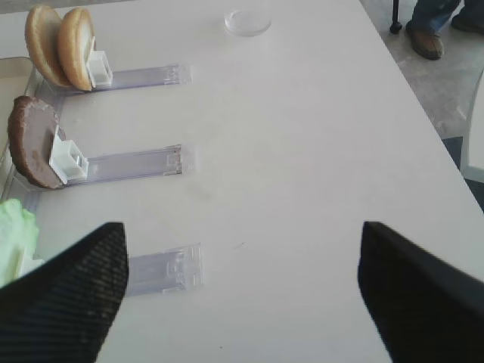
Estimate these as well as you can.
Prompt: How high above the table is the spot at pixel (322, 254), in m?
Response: 0.000 m

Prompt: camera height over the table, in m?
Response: 0.316 m

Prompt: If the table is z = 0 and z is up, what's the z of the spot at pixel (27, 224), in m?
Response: 0.052 m

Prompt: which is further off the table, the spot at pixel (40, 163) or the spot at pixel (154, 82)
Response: the spot at pixel (40, 163)

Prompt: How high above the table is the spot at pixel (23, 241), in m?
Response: 0.055 m

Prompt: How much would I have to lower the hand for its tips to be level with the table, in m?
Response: 0.203 m

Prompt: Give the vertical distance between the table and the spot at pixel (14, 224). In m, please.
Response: 0.068 m

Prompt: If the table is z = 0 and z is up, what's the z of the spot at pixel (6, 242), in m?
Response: 0.070 m

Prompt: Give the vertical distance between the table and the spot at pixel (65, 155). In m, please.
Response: 0.038 m

